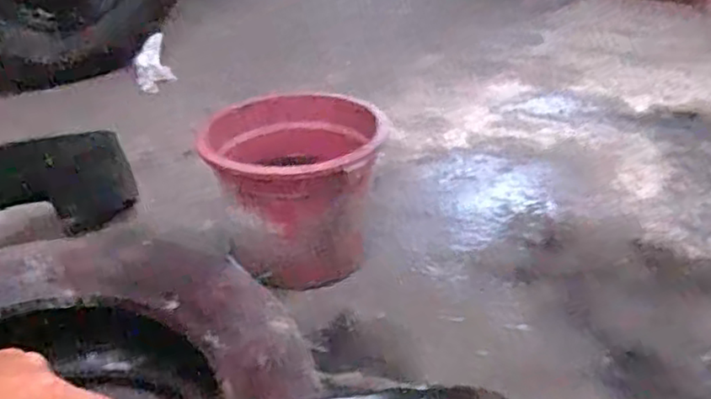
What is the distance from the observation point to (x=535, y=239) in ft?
3.69

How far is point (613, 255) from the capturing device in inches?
42.58

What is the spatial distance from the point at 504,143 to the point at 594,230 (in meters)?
0.37

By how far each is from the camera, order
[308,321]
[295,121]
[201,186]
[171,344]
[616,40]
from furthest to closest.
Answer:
[616,40]
[201,186]
[295,121]
[308,321]
[171,344]

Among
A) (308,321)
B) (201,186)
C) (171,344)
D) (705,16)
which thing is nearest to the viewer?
(171,344)

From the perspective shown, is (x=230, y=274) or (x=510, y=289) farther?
(x=510, y=289)

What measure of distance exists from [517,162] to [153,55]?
1202 mm

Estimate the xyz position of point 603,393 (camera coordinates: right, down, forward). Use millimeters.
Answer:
(296, 233, 836)

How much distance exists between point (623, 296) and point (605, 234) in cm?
17.5

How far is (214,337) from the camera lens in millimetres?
663

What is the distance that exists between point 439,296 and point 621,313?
24.7cm

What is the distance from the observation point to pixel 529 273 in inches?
40.92

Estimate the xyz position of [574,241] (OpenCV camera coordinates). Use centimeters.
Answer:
(35.4, 6.7, 112.2)

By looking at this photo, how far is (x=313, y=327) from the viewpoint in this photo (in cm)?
94.9

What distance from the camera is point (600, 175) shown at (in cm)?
133.9

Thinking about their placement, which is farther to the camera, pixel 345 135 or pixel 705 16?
pixel 705 16

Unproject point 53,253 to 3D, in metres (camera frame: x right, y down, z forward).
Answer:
(-0.365, 0.066, 0.776)

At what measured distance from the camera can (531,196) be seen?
1261 mm

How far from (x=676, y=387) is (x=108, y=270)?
69.3cm

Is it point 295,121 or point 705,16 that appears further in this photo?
point 705,16

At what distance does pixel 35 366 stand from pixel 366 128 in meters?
0.80

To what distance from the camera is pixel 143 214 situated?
49.92 inches

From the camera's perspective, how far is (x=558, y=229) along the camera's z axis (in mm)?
1158
